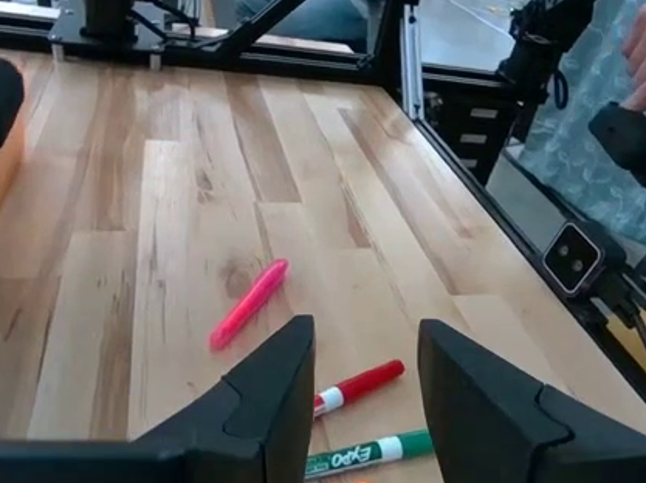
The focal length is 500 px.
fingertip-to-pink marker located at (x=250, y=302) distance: 218 millimeters
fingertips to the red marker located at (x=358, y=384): 181 millimeters
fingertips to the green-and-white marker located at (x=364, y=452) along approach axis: 104 millimeters
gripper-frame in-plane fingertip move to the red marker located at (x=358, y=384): right 5 millimeters and down 109 millimeters
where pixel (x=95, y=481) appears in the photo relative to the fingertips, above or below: below
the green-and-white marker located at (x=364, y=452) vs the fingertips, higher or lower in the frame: lower
